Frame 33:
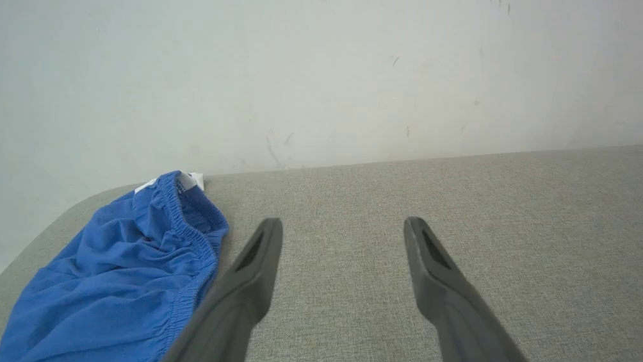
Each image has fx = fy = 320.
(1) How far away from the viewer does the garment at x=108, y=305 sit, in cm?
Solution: around 24.0 centimetres
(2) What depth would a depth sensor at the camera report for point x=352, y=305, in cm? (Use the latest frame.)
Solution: around 25.1 centimetres
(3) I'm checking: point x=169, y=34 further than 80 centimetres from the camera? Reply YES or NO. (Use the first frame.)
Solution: NO
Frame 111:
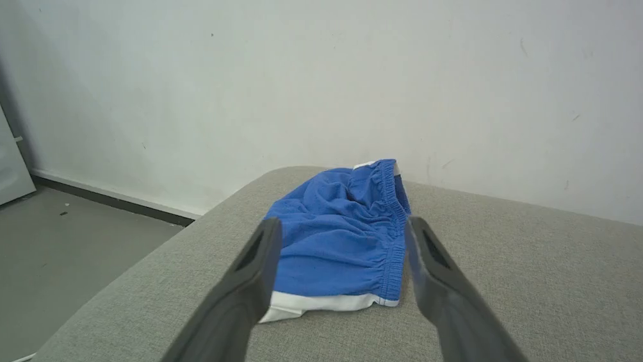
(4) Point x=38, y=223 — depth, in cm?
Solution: around 115.1 centimetres
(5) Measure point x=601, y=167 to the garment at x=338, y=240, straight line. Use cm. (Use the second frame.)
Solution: around 54.4 centimetres
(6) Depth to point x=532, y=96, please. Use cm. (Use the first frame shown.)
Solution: around 54.4 centimetres
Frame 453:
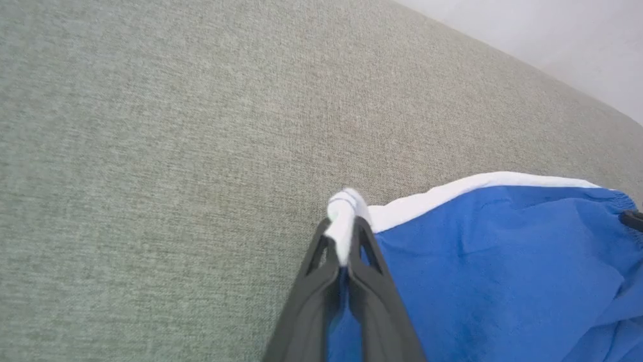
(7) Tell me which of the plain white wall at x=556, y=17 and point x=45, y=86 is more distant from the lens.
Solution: the plain white wall at x=556, y=17
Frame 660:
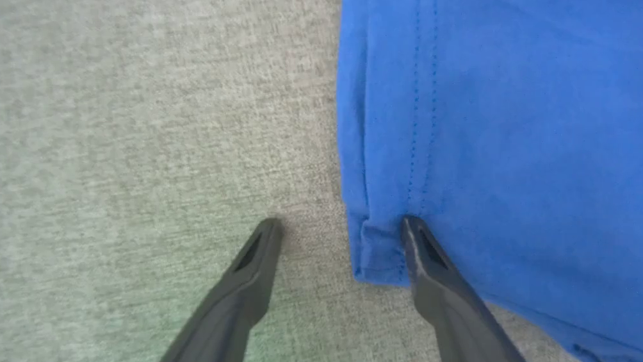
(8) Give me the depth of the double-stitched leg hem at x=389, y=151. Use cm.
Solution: around 9.5 centimetres
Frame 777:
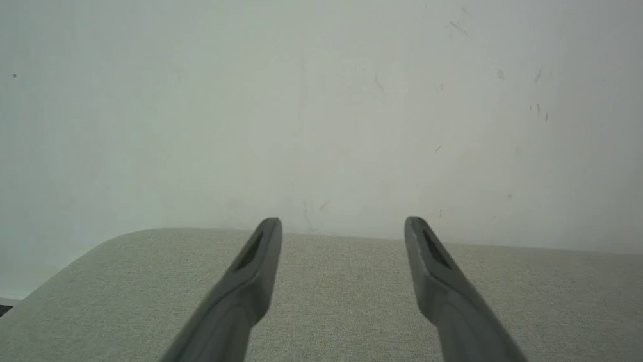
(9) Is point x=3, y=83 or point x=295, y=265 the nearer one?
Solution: point x=295, y=265
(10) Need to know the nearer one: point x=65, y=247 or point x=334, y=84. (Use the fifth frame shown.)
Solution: point x=334, y=84
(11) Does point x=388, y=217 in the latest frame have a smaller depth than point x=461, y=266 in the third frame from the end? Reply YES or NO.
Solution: NO
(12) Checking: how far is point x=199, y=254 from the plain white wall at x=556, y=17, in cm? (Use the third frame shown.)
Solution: around 58.6 centimetres
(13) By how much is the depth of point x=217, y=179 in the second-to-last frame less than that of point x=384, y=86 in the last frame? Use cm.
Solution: 42.7 centimetres
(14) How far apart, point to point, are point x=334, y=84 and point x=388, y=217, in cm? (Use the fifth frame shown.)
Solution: around 27.2 centimetres
